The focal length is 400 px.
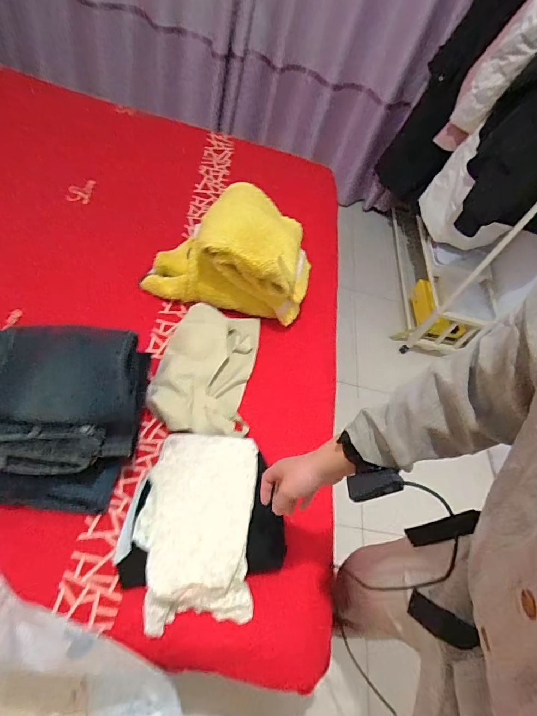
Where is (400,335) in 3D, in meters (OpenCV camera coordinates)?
(0.679, -0.114, 2.057)

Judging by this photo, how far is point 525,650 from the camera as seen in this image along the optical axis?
0.813 feet

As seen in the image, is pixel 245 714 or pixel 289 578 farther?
pixel 245 714

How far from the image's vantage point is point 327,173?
213.0 centimetres

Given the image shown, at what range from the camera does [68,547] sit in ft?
2.674

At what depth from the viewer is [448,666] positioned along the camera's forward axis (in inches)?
17.87

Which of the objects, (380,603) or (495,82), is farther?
(495,82)

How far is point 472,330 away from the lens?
6.402ft

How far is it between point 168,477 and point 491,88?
1974mm

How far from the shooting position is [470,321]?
6.326ft

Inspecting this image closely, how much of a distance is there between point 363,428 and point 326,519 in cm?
42.1

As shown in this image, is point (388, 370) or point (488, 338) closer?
point (488, 338)

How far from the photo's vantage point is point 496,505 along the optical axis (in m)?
0.350

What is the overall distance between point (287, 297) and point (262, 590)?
692 mm

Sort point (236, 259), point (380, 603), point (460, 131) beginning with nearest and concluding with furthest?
point (380, 603) → point (236, 259) → point (460, 131)

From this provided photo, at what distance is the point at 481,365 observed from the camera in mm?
407

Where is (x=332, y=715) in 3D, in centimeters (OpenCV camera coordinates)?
(17.7, 98.6, 110.1)

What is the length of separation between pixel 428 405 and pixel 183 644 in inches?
25.06

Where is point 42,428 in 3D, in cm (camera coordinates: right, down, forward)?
(-41.1, 12.9, 72.8)

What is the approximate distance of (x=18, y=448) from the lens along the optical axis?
707 millimetres

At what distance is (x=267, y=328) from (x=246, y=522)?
552 mm

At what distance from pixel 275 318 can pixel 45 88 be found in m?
1.242

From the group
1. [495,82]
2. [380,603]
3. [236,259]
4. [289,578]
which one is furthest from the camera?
[495,82]
